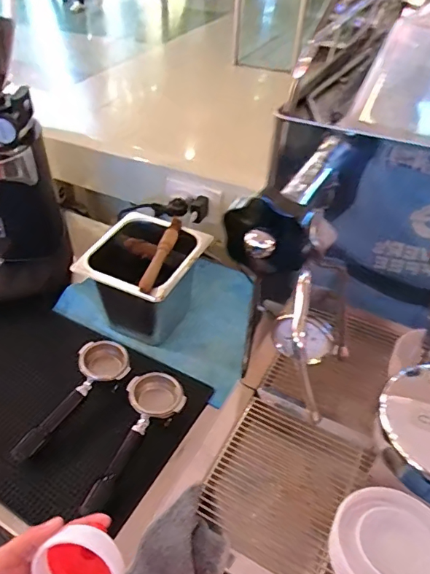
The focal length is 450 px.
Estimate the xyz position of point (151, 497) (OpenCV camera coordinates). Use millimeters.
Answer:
(-84, 275, 566)

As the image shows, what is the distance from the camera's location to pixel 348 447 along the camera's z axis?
0.50 meters

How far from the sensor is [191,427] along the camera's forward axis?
0.64 meters

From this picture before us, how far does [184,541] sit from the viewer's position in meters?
0.40

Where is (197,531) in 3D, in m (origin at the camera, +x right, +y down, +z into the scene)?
(-0.017, 0.230, 0.409)

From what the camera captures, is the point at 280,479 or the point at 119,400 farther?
the point at 119,400

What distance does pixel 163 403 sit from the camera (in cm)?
62.9

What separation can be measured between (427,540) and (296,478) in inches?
5.49

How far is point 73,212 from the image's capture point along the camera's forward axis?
3.298ft

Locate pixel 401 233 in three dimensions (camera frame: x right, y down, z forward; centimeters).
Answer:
(27.9, -7.8, 72.9)

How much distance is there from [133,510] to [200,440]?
0.441ft

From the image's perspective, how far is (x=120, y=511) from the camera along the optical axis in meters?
0.54

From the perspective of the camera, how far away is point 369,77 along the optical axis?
13.31 inches

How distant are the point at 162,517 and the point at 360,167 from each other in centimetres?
57.9

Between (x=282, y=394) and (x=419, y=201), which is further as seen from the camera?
(x=419, y=201)

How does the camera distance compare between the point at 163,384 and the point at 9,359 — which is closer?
the point at 163,384

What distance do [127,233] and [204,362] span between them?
251 millimetres

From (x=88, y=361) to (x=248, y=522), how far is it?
32.8cm

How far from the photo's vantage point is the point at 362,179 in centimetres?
74.2

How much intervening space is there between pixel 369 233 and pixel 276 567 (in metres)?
0.51

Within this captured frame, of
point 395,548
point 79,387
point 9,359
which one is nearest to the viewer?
point 395,548

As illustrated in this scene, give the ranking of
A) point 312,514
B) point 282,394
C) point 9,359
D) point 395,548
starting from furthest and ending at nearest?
point 9,359, point 282,394, point 312,514, point 395,548

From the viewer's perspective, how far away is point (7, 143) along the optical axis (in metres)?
0.68
